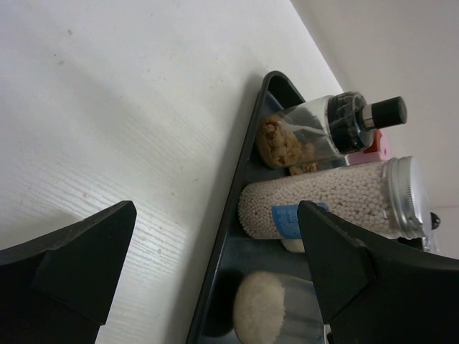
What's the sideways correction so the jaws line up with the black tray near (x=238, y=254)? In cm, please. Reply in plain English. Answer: Compared with the fingertips, the black tray near (x=238, y=254) sits off to the side by 1.8 cm to the right.
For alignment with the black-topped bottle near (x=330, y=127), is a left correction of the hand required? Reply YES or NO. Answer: NO
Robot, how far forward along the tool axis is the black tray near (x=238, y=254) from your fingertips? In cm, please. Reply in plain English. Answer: Counting only the direction the gripper points, the black tray near (x=238, y=254) is ahead of the jaw tips by 3.0 cm.
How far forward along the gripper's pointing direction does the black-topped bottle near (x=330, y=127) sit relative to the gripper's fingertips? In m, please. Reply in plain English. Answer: Projected onto the approach axis, the distance from the fingertips to the black-topped bottle near (x=330, y=127) comes to 0.116 m.
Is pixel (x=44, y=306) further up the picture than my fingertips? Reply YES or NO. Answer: NO.
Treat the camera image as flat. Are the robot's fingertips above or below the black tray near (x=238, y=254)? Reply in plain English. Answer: The robot's fingertips appear above the black tray near (x=238, y=254) in the camera image.
